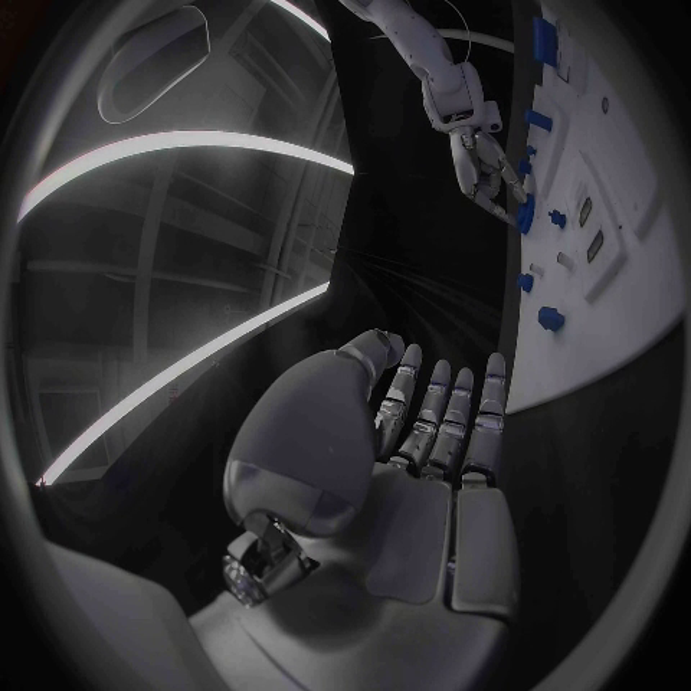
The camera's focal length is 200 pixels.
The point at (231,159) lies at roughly 1.60 metres from the camera.
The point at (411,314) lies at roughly 1.13 metres from the camera.
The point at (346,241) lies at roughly 1.61 metres from the camera.
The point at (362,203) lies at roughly 1.50 metres from the camera.
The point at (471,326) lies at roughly 0.97 metres from the camera.
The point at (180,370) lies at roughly 1.08 metres from the camera.
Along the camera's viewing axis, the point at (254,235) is 2.25 metres out.
